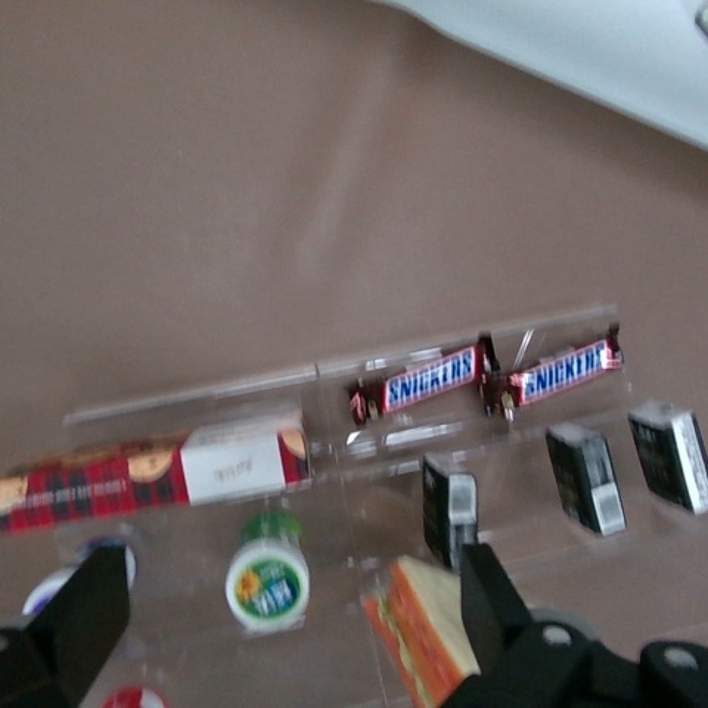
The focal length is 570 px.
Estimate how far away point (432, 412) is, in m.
0.540
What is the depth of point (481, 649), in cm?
11.8
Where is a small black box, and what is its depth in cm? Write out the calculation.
Location: (580, 450)
Edge pixels: (572, 424), (599, 533)
Apparent size = √((599 - 572)² + (533 - 424)²) = 112 px
Actual size ≈ 8.2 cm
Depth = focal length × actual size / apparent size = 570 × 8.2 / 112 = 41.7 cm
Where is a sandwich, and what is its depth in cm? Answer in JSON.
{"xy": [415, 615], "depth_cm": 35.1}
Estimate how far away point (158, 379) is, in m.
0.529
